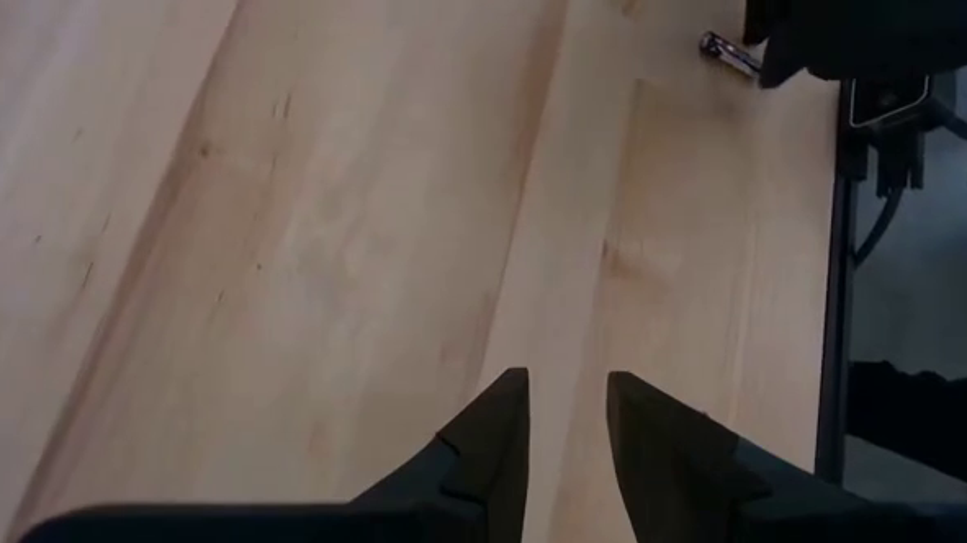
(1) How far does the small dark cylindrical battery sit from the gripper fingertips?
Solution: Distance is 277 mm.
